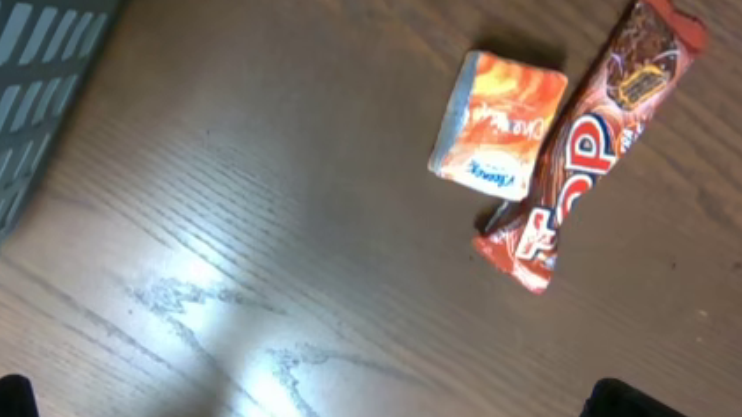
Is the 0.03 m opening of the gripper too small for the orange packet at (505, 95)? True or false?
true
Should the orange packet be moved right or left so that it lands in the horizontal middle of the photo?
left
